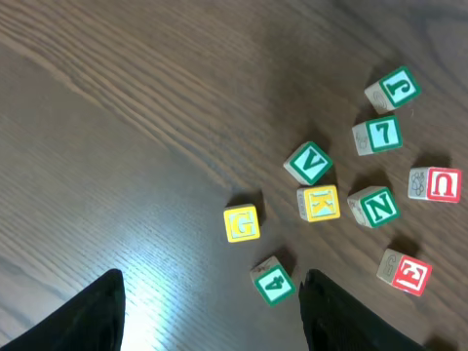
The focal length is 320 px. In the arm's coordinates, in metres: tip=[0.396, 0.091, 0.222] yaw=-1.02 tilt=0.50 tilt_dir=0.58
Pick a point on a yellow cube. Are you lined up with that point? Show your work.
Yellow cube: pixel (241, 214)
Where the gripper would land: (211, 217)
Error right in the picture ~ 0.028 m
Error up in the picture ~ 0.005 m
Picture right, in the arm's axes = (cos(yaw), sin(yaw)) = (cos(-1.02), sin(-1.02)) = (0.523, -0.852)
Picture up, in the arm's axes = (-sin(yaw), cos(yaw)) = (0.852, 0.523)
Move = error right * picture right + error up * picture up = 0.028 * (0.523, -0.852) + 0.005 * (0.852, 0.523) = (0.019, -0.021) m
New position = tip + move = (0.396, 0.091) + (0.019, -0.021) = (0.415, 0.070) m
Distance to move = sqrt(0.019**2 + (-0.021)**2) = 0.028 m
Lined up (within 0.02 m)? 0.028 >= 0.02, so no
